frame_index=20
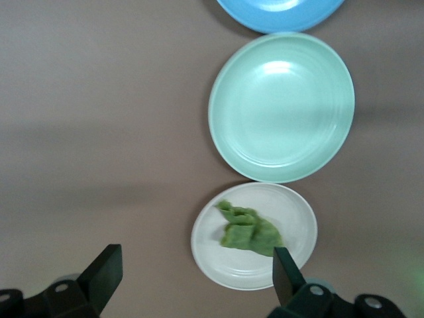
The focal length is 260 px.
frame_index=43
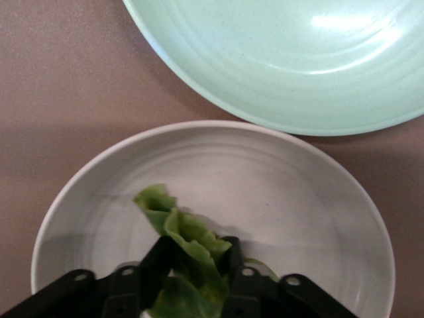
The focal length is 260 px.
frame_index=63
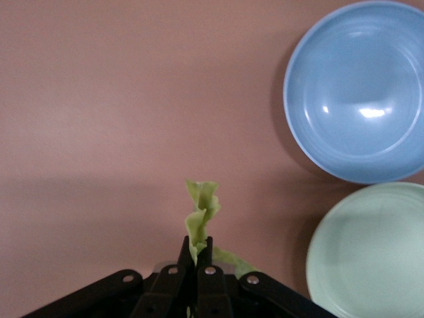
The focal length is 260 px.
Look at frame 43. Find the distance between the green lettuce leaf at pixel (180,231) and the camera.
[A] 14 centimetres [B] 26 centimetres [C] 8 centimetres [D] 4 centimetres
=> [A]
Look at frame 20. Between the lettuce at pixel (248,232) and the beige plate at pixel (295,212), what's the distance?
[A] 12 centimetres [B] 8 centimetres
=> [B]
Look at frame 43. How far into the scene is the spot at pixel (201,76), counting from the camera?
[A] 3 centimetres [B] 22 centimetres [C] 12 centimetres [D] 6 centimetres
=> [C]
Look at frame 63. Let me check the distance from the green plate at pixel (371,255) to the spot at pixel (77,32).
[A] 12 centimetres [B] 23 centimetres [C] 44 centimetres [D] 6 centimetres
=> [C]
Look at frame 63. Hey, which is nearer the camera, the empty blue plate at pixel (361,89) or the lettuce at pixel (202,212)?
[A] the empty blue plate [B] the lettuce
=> [B]
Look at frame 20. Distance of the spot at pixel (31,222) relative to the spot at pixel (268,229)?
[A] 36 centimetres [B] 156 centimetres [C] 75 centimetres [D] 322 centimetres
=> [A]
